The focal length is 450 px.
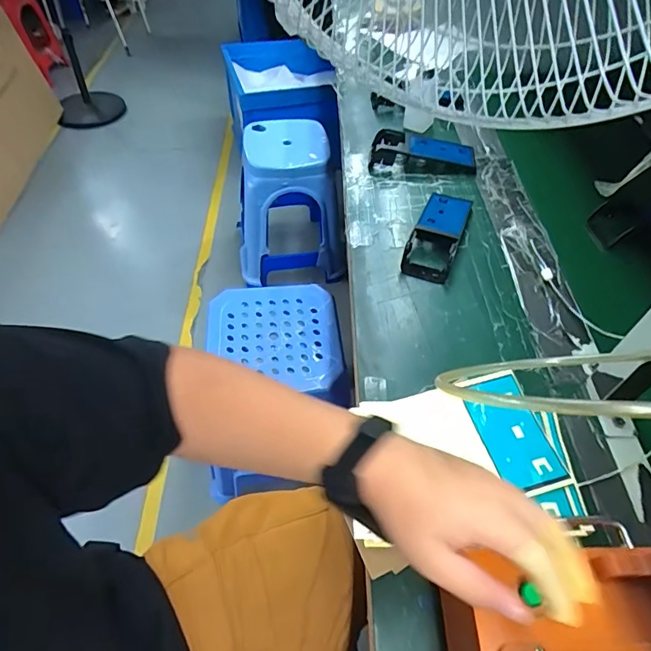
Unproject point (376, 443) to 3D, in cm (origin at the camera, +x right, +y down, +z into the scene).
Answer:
(3.7, 8.5, 32.9)

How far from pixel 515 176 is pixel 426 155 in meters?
0.177

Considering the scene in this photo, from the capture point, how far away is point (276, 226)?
168.0 centimetres

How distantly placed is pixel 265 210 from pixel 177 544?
3.337ft

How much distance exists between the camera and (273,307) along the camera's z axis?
0.995m

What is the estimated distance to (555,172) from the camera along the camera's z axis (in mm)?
1061

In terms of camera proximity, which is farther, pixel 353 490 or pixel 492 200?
pixel 492 200

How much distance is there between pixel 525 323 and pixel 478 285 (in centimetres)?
9.0

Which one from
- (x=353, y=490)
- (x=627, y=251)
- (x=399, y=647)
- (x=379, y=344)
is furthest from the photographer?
(x=627, y=251)

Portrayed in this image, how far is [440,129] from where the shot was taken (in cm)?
97.9

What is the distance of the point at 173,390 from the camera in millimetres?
383

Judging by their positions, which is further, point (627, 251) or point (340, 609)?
point (627, 251)

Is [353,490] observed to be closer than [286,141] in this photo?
Yes

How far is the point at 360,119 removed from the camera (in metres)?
1.027

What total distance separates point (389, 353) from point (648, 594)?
361 mm

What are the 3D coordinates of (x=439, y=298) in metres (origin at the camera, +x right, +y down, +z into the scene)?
(0.174, -0.041, 0.688)

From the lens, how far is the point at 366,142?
936 millimetres

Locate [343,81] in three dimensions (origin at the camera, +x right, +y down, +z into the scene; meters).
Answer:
(0.040, -0.547, 1.014)

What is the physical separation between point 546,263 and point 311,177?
0.724 metres

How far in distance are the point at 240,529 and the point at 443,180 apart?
0.696 metres

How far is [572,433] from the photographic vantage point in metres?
0.558

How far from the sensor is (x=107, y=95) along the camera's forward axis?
6.875 ft

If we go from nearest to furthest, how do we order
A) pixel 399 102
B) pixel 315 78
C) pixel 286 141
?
pixel 399 102 → pixel 286 141 → pixel 315 78
